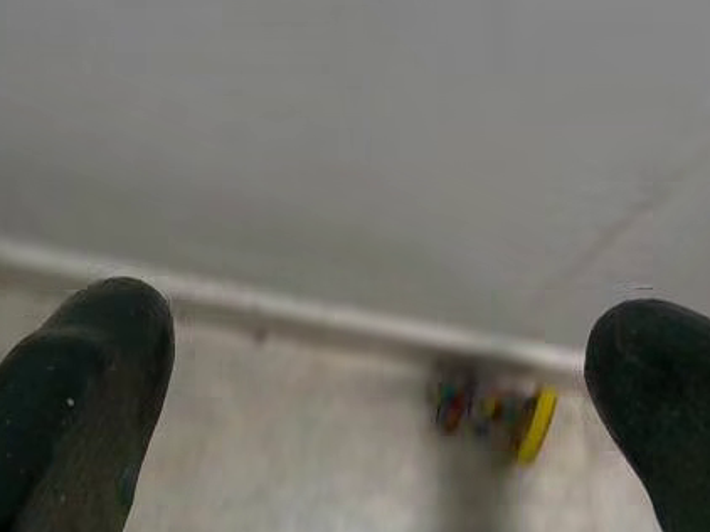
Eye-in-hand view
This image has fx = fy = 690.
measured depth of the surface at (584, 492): 27.4 inches
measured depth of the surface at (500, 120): 13.3 inches
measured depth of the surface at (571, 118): 13.0 inches
